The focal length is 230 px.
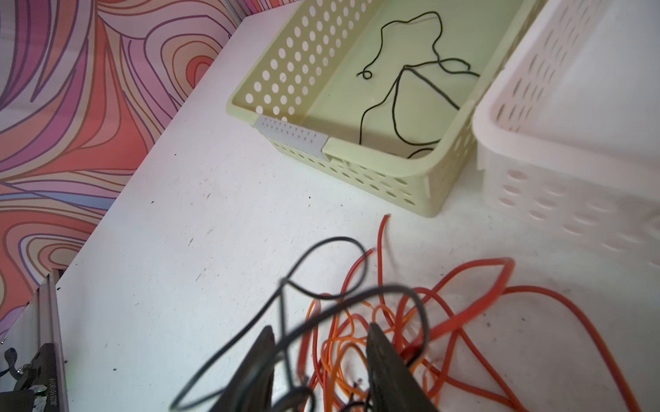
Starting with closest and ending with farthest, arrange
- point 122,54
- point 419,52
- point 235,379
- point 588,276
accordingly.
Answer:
point 235,379 → point 588,276 → point 419,52 → point 122,54

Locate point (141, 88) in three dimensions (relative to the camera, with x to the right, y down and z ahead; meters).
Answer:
(-0.401, -0.250, 0.529)

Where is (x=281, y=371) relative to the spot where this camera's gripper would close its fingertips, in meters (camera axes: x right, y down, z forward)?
(-0.026, 0.071, 0.085)

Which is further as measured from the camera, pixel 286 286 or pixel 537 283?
pixel 286 286

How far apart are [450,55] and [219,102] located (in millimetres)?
392

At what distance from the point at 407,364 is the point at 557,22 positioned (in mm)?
186

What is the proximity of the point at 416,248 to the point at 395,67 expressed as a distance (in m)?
0.19

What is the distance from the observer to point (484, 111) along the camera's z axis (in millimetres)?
101

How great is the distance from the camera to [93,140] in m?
0.50

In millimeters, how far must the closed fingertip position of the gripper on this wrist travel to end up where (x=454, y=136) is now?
102

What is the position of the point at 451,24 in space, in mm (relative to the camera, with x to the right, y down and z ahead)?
(141, -177, 242)

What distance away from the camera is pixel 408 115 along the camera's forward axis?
22.0 cm

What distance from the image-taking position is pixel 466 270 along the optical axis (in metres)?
0.15

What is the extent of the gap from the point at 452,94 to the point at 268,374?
239mm

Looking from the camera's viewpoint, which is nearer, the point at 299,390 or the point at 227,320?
the point at 299,390

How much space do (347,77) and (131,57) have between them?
51.4cm

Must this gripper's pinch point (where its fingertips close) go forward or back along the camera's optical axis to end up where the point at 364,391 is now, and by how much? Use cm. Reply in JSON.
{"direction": "forward", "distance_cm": 5.6}

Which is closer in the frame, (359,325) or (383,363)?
(383,363)

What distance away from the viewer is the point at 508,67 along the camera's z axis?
105 millimetres

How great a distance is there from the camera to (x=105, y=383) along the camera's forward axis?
273mm

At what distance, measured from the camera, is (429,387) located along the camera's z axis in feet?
0.45

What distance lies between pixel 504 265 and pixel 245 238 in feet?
0.75

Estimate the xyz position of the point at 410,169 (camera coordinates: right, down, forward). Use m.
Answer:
(0.044, -0.016, 0.109)

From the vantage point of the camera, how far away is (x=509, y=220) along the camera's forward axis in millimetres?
151

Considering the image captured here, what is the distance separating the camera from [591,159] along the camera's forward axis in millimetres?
78

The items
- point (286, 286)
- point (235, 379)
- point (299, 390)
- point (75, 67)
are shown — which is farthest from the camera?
point (75, 67)

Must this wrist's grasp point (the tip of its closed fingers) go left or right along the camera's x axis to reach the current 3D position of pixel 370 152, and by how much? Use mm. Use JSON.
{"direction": "right", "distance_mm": 30}
